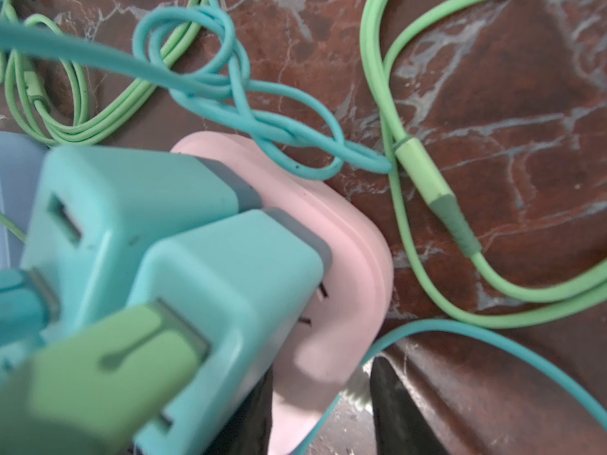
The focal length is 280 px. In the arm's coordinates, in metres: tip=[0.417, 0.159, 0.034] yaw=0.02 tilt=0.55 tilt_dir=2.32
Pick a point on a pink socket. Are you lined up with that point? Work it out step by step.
Pink socket: at (331, 287)
Spot straight below the gripper: (315, 368)
Offset right in the picture ≈ 0.006 m
Offset up in the picture ≈ 0.028 m
Picture right, in the arm's axes = (cos(yaw), sin(yaw)) = (cos(0.02), sin(0.02)) = (1.000, 0.020)
Picture up, in the arm's axes = (-sin(yaw), cos(yaw)) = (-0.020, 1.000)
Move = offset right * picture right + offset up * picture up = 0.006 * (1.000, 0.020) + 0.028 * (-0.020, 1.000) = (0.005, 0.028) m
Target = tip + move = (0.417, 0.159) + (0.005, 0.028) = (0.422, 0.187) m
Distance to move = sqrt(0.005^2 + 0.028^2) = 0.028 m
Lined up (within 0.02 m)? 0.028 >= 0.02, so no
